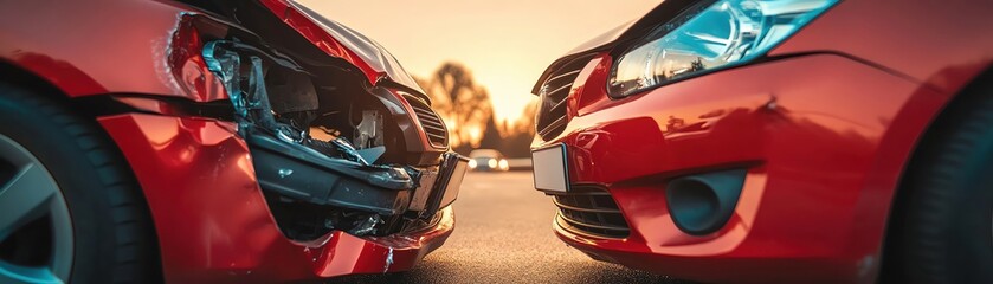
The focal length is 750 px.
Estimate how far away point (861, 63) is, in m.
1.36
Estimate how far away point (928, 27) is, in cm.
135.5
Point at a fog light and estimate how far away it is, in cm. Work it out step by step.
Position in the image: (704, 200)
Opposite edges: (671, 215), (747, 173)
Size in the image = sqrt((747 - 671)^2 + (215 - 173)^2) = 87 px
Physical size ≈ 17.1 cm
Distance from the camera = focal length * physical size / size in the image = 750 * 17.1 / 87 = 147.4 cm
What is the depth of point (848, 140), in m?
1.35
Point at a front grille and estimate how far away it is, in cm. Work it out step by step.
Position in the image: (556, 98)
Opposite edges: (541, 137), (573, 59)
Size in the image = sqrt((573 - 541)^2 + (137 - 59)^2) = 84 px
Physical size ≈ 23.4 cm
Distance from the camera = focal length * physical size / size in the image = 750 * 23.4 / 84 = 208.9 cm
